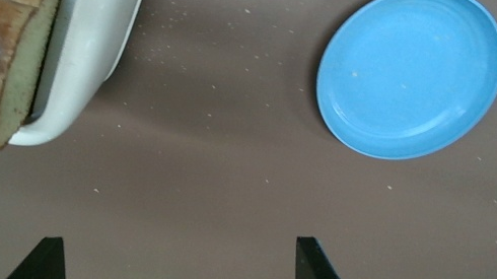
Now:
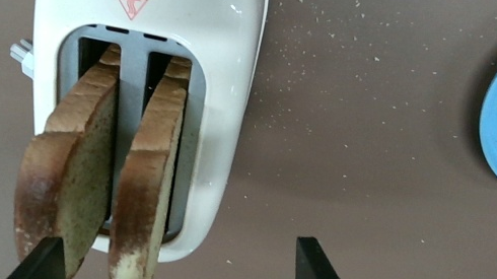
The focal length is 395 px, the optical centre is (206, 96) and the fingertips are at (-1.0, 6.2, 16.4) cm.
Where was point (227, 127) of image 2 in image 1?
[99, 16]
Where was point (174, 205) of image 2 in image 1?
[41, 89]
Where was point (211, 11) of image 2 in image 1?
out of view
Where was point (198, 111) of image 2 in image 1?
out of view
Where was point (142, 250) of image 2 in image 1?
out of view
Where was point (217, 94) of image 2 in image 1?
out of view
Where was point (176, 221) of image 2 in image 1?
[41, 104]
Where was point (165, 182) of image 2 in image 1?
[32, 43]
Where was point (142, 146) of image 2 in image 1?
out of view
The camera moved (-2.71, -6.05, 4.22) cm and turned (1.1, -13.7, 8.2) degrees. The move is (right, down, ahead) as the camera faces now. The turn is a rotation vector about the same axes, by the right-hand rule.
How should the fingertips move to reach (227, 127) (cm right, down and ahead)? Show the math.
In image 1: (99, 16)
Lens distortion: small
With the camera's turn undone = (99, 16) rotated by (-1.1, 13.7, -8.2) degrees = (187, 36)
Parallax in y = 36 - 127 = -91 px
Pixels from centre = 36 - 96 = -60 px
Depth = (focal length · move down - pixels from centre · move ahead) / parallax = (395 · (-6.05) - (-60) · 4.22) / (-91) = (-2389.75 - (-253.2)) / (-91) = -2136.55 / (-91) = 23.5 cm
Right of the camera = (x - centre x) · depth / focal length = (227 - 206) · 23.5 / 395 = 1.2 cm
Down from the camera = (y - centre y) · depth / focal length = (127 - 96) · 23.5 / 395 = 1.8 cm
From the fingertips = (right, down, depth) - fingertips = (1.2, 1.8, 23.5) - (-1.0, 6.2, 16.4) = (2.2, -4.4, 7.1) cm
If I closed now, would that point be between the fingertips? no
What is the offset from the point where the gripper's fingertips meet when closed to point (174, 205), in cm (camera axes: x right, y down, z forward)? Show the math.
In image 1: (41, 89)
Lens distortion: small
With the camera's turn undone = (41, 89) rotated by (-1.1, 13.7, -8.2) degrees = (144, 112)
Parallax in y = 112 - 205 = -93 px
Pixels from centre = 112 - 96 = 16 px
Depth = (focal length · move down - pixels from centre · move ahead) / parallax = (395 · (-6.05) - 16 · 4.22) / (-93) = (-2389.75 - 67.52) / (-93) = -2457.27 / (-93) = 26.4 cm
Right of the camera = (x - centre x) · depth / focal length = (174 - 206) · 26.4 / 395 = -2.1 cm
Down from the camera = (y - centre y) · depth / focal length = (205 - 96) · 26.4 / 395 = 7.3 cm
From the fingertips = (right, down, depth) - fingertips = (-2.1, 7.3, 26.4) - (-1.0, 6.2, 16.4) = (-1.1, 1.1, 10.0) cm
If I closed now, would that point be between the fingertips? no
